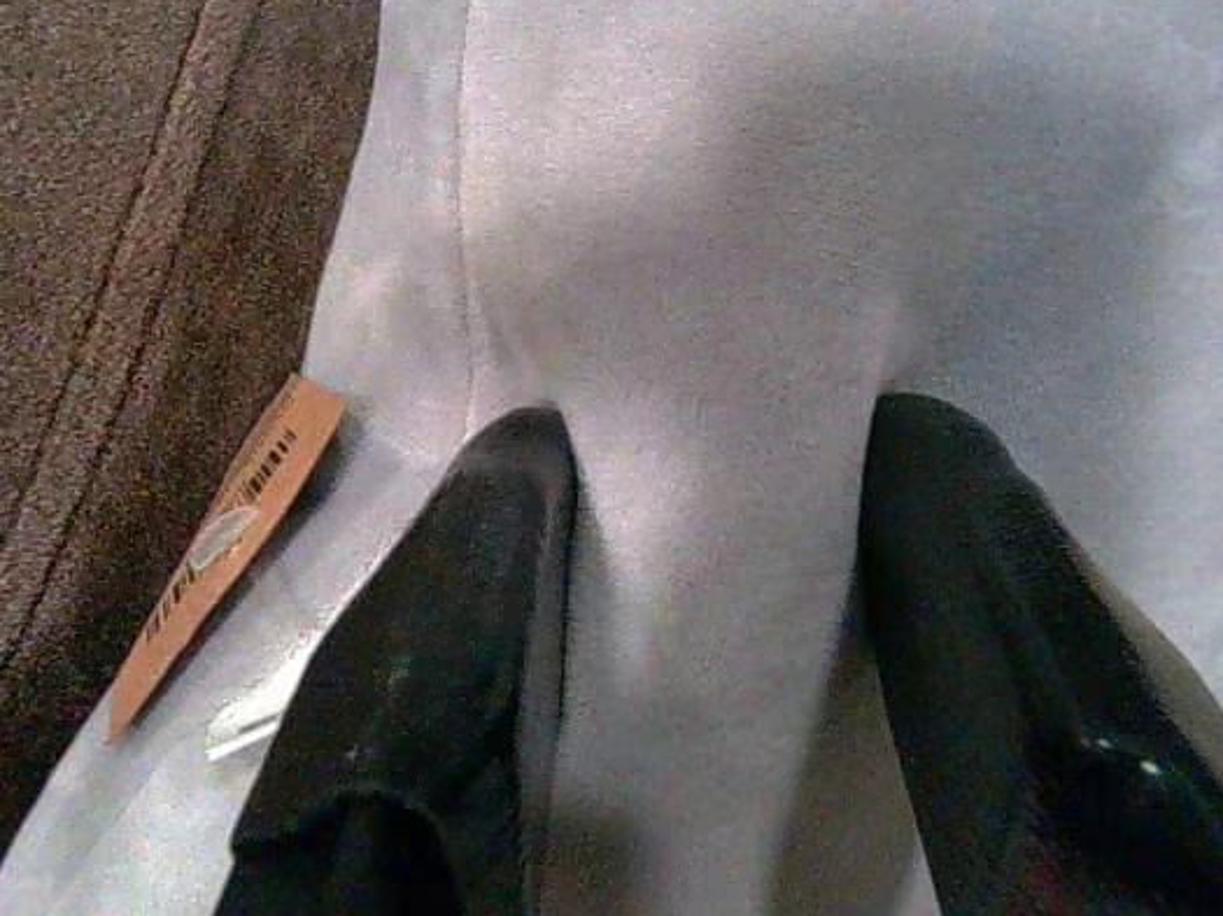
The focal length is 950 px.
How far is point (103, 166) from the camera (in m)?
0.127
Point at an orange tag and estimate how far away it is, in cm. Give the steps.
Position in the image: (294, 430)
Endpoints: (109, 738), (320, 386)
Size in pixels = √((320 − 109)² + (738 − 386)²) = 410 px
Real size ≈ 5.2 cm
Depth = focal length × real size ÷ size in pixels = 950 × 5.2 ÷ 410 = 12.0 cm
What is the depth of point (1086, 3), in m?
0.096
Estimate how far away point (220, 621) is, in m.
0.123
